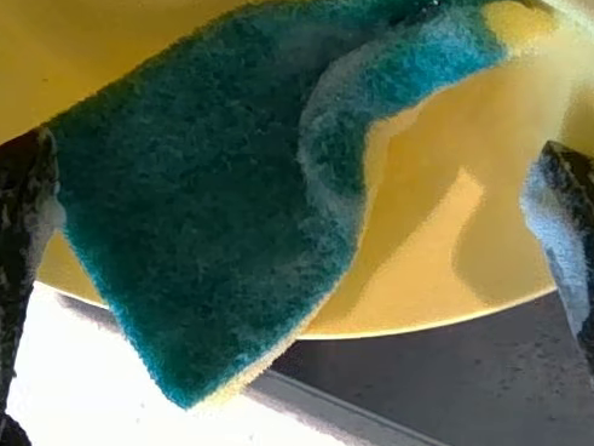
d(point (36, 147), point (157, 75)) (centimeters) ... 2.2
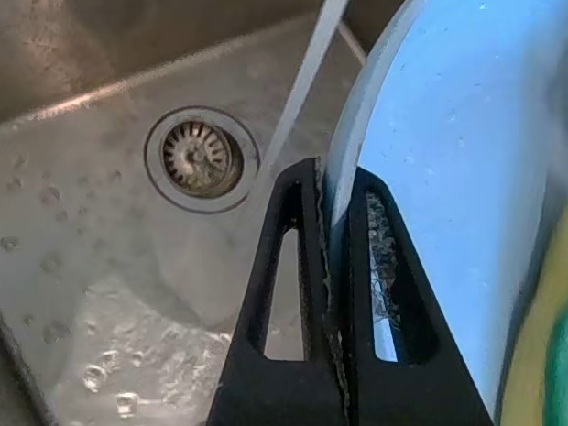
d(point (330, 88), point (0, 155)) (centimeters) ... 34.0
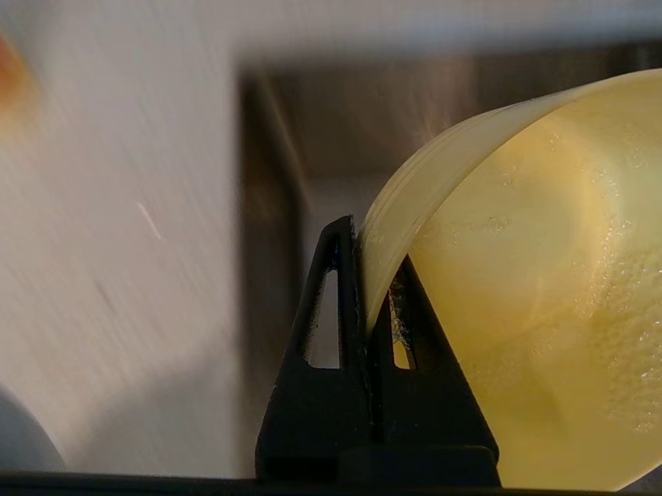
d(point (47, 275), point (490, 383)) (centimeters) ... 20.8
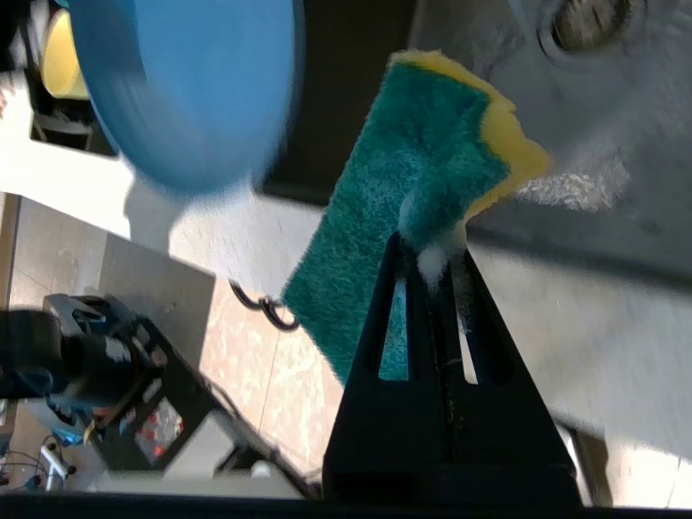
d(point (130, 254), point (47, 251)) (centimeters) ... 89.0
